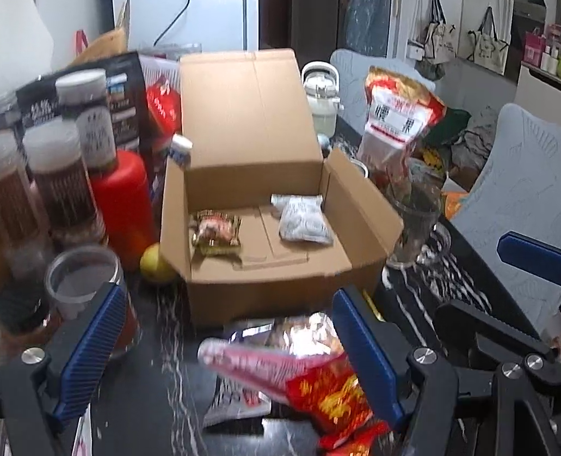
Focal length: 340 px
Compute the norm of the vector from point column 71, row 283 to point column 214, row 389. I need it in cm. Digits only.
18.9
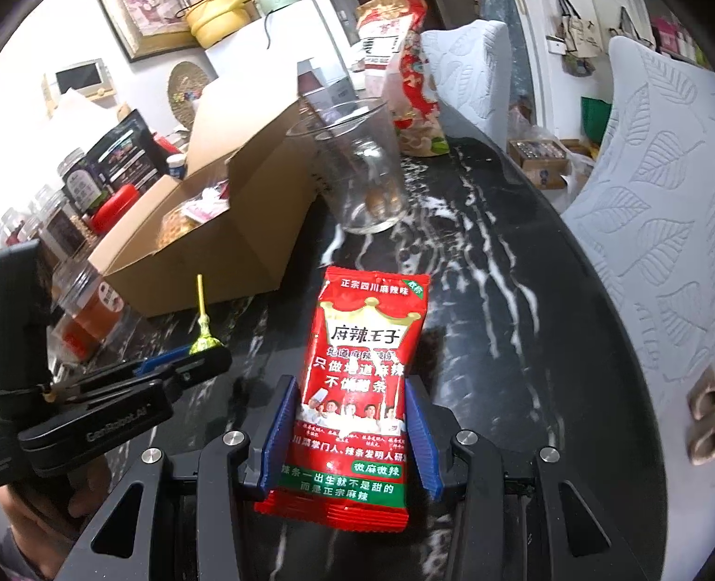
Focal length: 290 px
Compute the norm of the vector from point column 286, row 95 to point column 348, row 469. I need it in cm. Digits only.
46.3
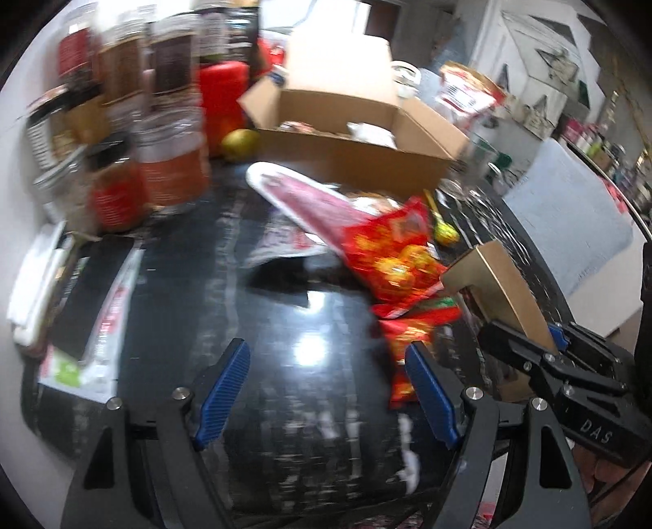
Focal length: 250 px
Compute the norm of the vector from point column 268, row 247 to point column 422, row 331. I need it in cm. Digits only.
13.9
